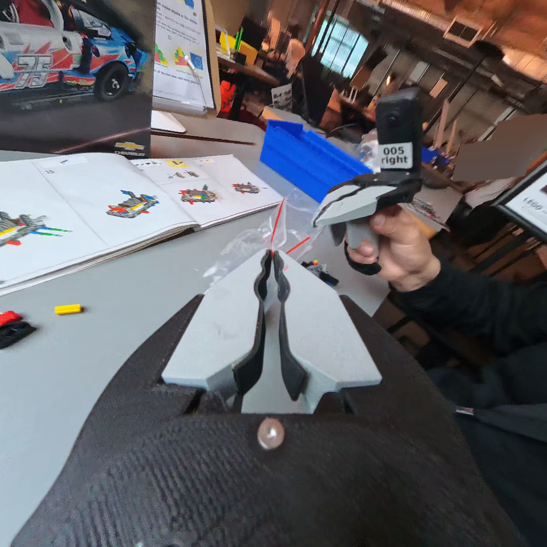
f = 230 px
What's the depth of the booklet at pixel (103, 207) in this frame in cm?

Around 29.9 cm.

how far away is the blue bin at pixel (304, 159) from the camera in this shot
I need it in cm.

Around 58.5 cm.

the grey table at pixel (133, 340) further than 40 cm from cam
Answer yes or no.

No.

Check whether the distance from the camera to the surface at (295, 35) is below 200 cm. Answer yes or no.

No.

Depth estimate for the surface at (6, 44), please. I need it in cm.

Around 25.0 cm.

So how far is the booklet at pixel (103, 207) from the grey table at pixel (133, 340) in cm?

Around 19.5 cm.

